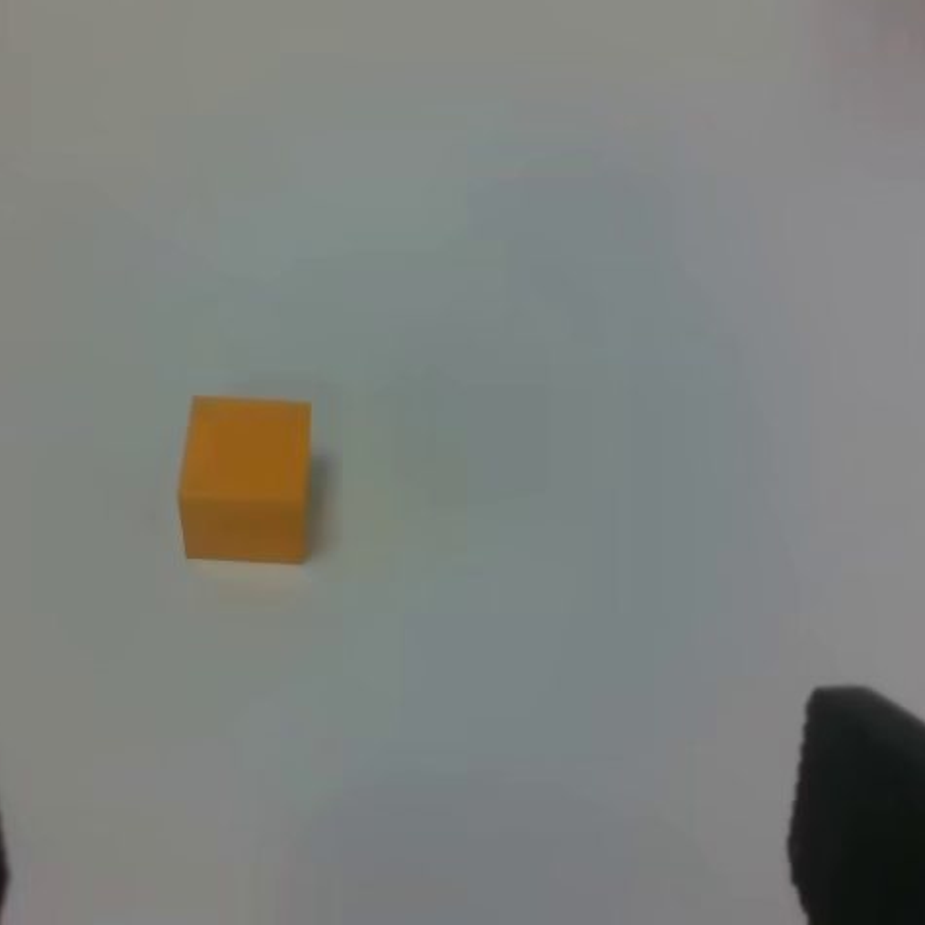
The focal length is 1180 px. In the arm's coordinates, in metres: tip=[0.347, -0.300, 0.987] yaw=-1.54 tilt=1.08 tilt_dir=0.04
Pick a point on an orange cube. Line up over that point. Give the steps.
Orange cube: pixel (246, 478)
Going straight down, the gripper lands: below the image
Offset right in the image ≈ -0.028 m
Offset up in the image ≈ 0.182 m
Image right, in the arm's axes = (cos(yaw), sin(yaw)) = (cos(-1.54), sin(-1.54)) = (0.031, -1.000)
Image up, in the arm's axes = (-sin(yaw), cos(yaw)) = (1.000, 0.031)
Move = offset right × image right + offset up × image up = -0.028 × (0.031, -1.000) + 0.182 × (1.000, 0.031) = (0.181, 0.034) m
Target = tip + move = (0.347, -0.300) + (0.181, 0.034) = (0.528, -0.266) m
Length of the move = √(0.181² + 0.034²) = 0.184 m
Already lined up (within 0.02 m)? 0.184 ≥ 0.02, so no
